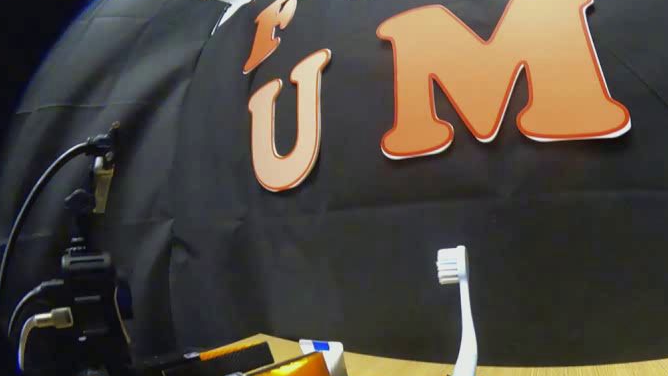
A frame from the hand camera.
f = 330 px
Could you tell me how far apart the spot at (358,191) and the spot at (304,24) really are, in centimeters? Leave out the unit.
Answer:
50.2
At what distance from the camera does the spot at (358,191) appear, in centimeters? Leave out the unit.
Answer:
53.7
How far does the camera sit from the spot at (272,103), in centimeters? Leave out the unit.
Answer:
73.0
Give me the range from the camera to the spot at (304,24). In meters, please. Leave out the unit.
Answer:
0.688
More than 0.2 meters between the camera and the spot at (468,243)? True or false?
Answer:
True
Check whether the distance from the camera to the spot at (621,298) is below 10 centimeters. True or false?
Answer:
False
